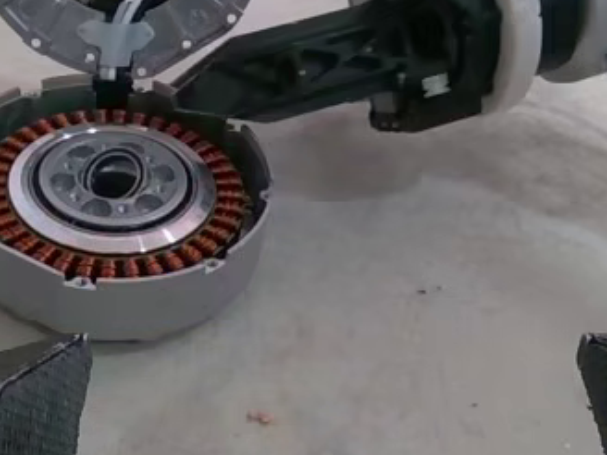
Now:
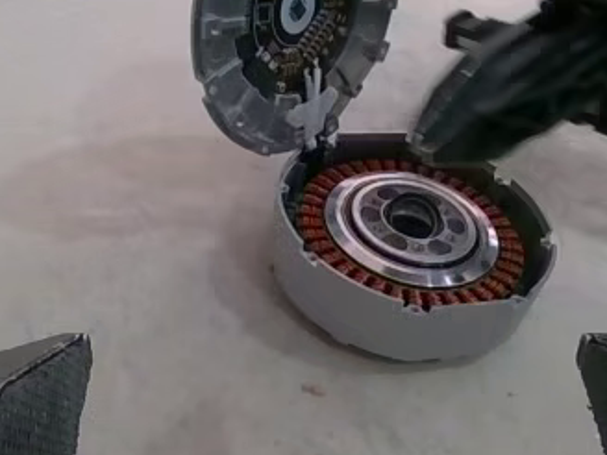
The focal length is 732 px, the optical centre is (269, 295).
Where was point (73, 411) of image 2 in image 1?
on the gripper
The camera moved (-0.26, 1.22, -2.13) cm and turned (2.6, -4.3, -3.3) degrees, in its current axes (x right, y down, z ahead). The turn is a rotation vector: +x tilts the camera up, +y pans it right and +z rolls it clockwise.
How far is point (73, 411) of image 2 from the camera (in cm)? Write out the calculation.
Match in image 1: it moves with the camera, so can't triangulate
Depth ≈ 10.0 cm
